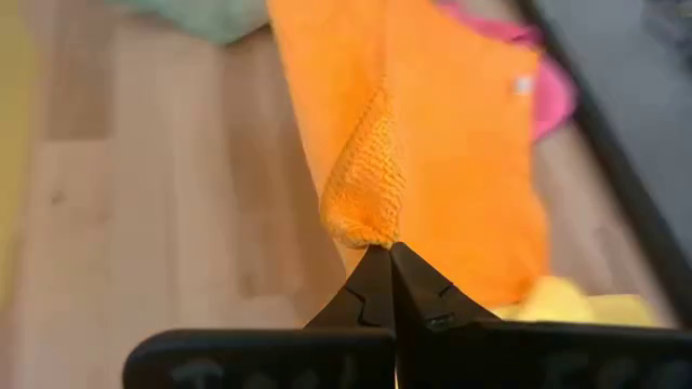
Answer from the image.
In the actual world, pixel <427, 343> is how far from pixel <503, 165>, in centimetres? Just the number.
33.7

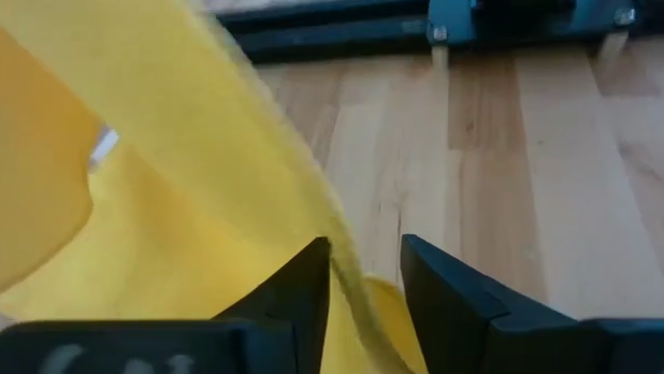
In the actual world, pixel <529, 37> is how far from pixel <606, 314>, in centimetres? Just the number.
16.9

